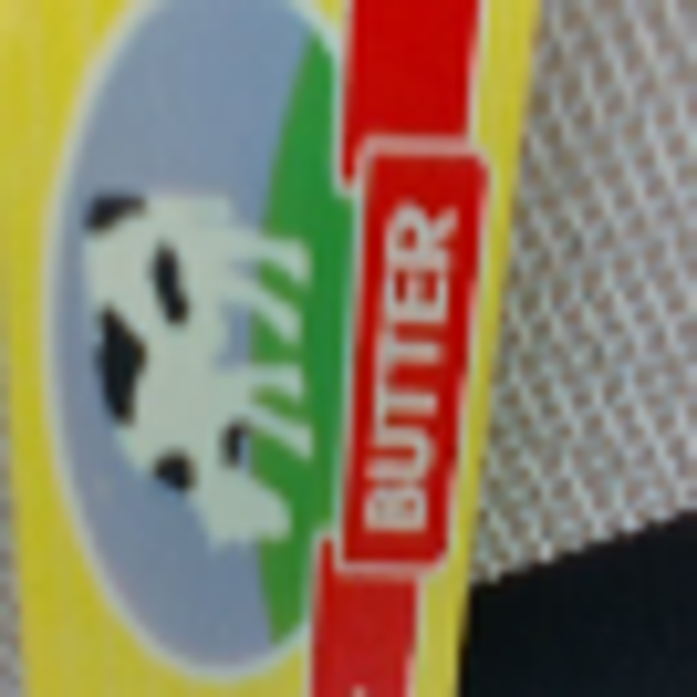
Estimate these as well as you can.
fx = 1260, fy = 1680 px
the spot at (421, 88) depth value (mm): 90
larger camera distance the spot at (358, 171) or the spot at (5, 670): spot at (5, 670)
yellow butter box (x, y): (244, 306)
